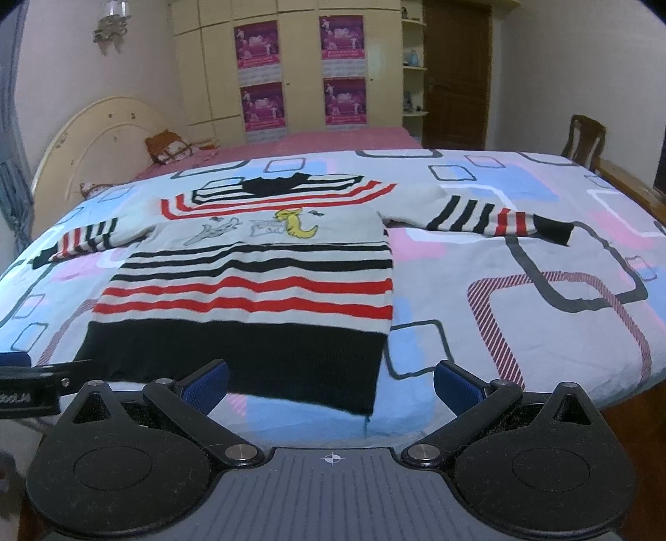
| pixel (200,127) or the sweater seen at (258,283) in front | The sweater seen at (258,283) |
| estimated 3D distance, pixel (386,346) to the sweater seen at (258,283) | 15 cm |
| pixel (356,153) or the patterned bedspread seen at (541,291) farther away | Pixel (356,153) |
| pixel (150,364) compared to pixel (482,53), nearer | Pixel (150,364) |
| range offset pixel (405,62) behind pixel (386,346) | 216 cm |
